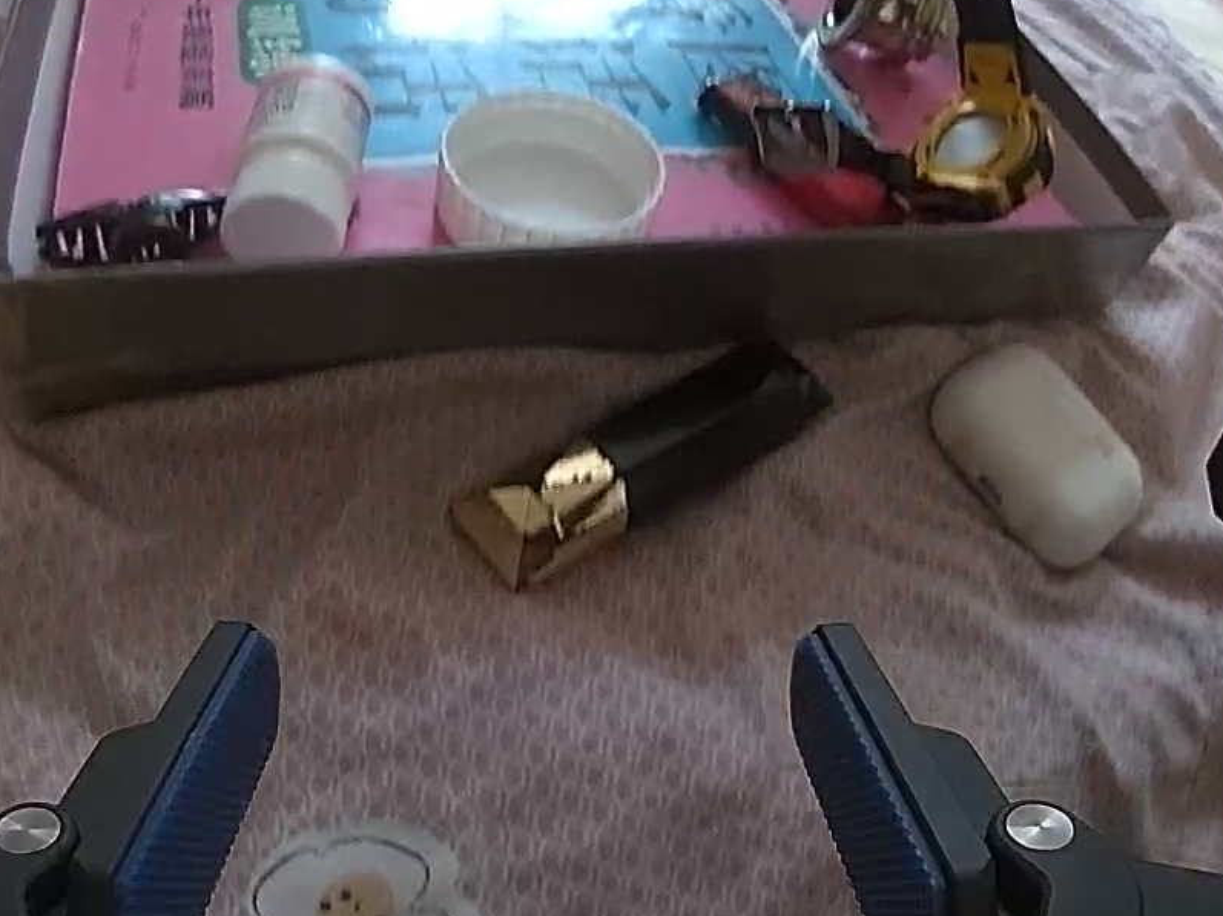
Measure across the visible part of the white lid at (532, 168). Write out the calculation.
True span ≈ 5.0 cm
Edge pixels: (439, 168), (663, 168)
Span in the image = 663 - 439 = 224 px
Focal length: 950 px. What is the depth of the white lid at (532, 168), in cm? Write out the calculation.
Depth = focal length · true span / span in the image = 950 · 5.0 / 224 = 21.2 cm
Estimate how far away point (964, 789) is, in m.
0.08
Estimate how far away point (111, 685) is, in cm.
13.9
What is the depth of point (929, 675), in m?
0.17
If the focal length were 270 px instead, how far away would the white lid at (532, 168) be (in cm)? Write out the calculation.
Depth = focal length · true span / span in the image = 270 · 5.0 / 224 = 6.0 cm
